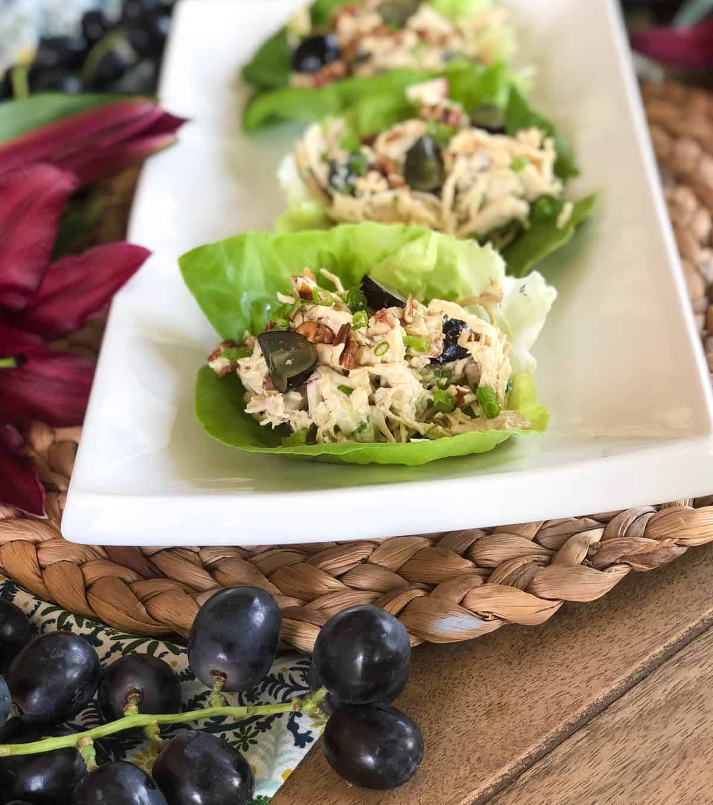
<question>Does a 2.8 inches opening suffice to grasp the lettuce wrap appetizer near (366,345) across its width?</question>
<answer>No</answer>
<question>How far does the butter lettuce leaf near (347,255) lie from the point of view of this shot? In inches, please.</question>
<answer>18.7 inches</answer>
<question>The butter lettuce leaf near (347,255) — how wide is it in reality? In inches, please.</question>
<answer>4.0 inches</answer>
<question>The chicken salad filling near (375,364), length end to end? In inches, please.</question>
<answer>3.6 inches</answer>
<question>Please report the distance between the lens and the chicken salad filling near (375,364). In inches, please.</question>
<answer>16.6 inches</answer>
